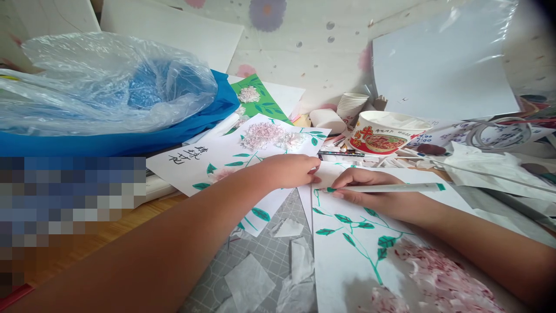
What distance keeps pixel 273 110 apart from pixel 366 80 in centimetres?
27.5

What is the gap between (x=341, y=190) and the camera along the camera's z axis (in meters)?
0.166

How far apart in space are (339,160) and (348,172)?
0.130 m

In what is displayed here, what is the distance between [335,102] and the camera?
0.451 m

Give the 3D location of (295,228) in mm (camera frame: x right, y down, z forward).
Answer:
(22, 116, 161)

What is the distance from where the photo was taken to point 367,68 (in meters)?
0.354

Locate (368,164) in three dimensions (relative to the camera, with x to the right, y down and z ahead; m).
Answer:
(0.181, 0.026, 0.271)

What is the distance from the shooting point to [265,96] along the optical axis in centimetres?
41.5

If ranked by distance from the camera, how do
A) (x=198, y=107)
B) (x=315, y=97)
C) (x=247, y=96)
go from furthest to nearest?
(x=315, y=97)
(x=247, y=96)
(x=198, y=107)

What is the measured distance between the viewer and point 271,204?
187mm

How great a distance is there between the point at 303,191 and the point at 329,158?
0.416ft

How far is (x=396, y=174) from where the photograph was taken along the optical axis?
0.768ft

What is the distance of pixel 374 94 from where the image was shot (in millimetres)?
365

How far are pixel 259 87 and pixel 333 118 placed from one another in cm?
26.1

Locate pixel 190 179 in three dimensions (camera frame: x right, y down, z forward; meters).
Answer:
(-0.129, 0.048, 0.200)

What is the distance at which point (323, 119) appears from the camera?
0.382 m

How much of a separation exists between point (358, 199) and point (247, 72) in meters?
0.555

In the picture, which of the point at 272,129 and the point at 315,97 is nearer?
the point at 272,129

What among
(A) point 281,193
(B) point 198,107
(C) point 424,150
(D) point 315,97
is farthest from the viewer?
(D) point 315,97

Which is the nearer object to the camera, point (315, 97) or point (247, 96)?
point (247, 96)

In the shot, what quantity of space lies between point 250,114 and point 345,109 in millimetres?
282

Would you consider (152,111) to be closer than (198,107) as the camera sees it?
Yes

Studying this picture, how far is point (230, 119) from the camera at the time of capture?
1.039 feet
